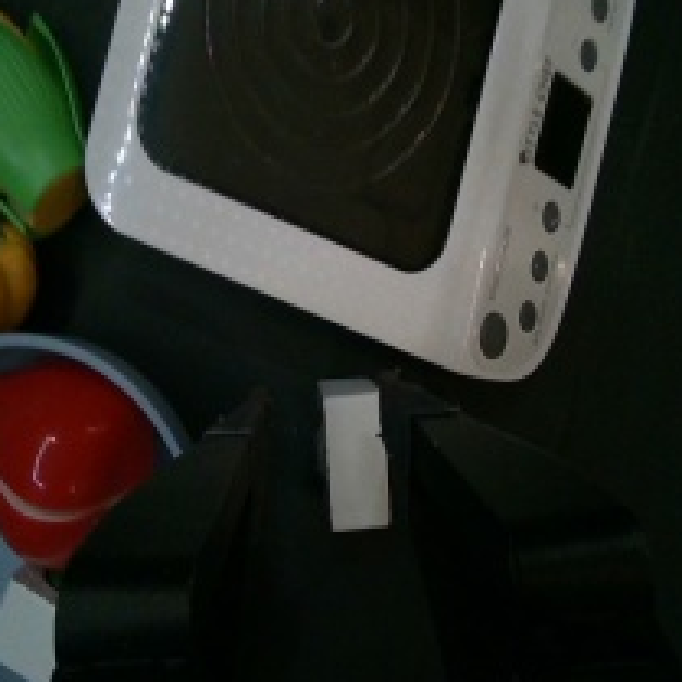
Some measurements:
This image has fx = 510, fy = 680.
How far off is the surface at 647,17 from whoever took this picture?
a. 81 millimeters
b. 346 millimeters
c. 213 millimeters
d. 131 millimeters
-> c. 213 millimeters
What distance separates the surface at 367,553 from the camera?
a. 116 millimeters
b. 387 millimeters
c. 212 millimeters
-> c. 212 millimeters
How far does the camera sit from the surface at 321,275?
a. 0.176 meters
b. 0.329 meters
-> a. 0.176 meters
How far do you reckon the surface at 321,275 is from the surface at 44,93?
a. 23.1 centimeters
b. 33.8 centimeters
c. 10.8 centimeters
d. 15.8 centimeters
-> c. 10.8 centimeters
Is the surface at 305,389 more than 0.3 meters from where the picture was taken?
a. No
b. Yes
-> a. No
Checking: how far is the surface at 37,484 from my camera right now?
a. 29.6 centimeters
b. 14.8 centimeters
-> b. 14.8 centimeters
